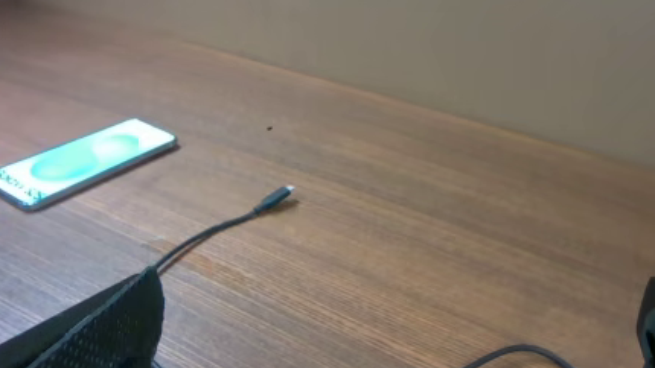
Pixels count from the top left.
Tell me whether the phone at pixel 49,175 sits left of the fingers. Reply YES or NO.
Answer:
YES
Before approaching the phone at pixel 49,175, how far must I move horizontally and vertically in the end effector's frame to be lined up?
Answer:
Go 30.1 centimetres to the left and 14.5 centimetres down.
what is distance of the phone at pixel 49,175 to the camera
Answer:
It's about 41.5 centimetres away.
